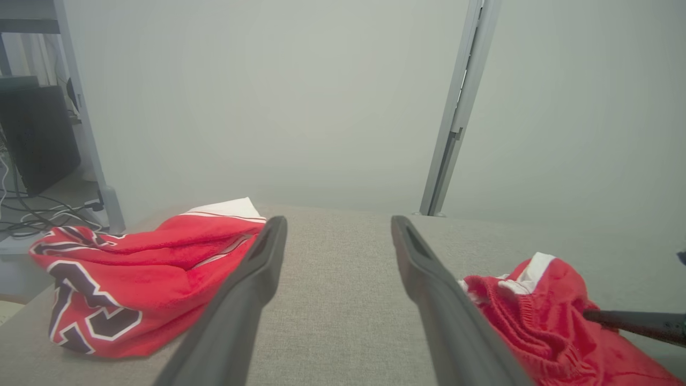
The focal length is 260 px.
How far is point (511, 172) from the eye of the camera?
2.413ft

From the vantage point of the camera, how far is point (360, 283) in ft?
0.960

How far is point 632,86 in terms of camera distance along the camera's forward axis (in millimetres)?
632

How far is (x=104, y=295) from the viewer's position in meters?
0.184

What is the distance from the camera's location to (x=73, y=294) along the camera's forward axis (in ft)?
0.633

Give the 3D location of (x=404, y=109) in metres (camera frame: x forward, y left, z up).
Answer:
(0.664, -0.154, 0.246)

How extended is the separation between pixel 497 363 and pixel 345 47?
2.244ft

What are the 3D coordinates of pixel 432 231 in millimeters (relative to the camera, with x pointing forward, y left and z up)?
(424, -143, -41)

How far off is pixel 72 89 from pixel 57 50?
9.7 cm

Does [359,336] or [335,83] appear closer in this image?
[359,336]

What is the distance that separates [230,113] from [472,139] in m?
0.637

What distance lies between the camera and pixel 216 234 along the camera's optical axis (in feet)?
0.945

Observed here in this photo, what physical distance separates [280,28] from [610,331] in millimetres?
743

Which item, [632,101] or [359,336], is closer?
[359,336]

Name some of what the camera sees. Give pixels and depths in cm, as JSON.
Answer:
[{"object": "shorts", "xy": [541, 316], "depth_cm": 22.4}]

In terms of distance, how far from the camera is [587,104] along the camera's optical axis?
2.150ft

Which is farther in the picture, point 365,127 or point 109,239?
point 365,127

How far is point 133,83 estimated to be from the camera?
0.627 m
